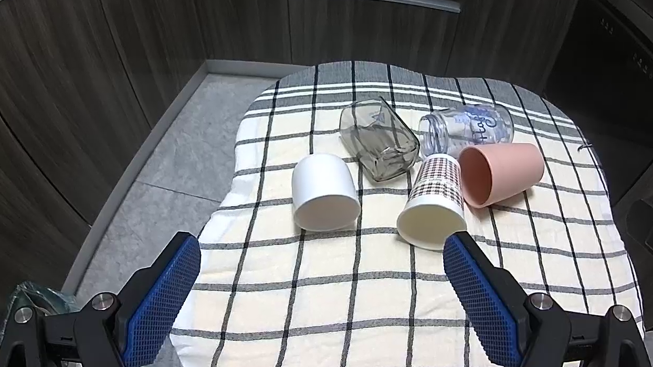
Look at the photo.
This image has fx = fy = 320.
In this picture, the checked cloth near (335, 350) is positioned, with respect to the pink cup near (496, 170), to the left.
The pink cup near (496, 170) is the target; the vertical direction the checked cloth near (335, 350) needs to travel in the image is up.
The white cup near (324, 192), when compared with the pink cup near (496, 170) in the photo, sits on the left.
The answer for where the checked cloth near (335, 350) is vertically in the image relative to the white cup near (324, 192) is down.
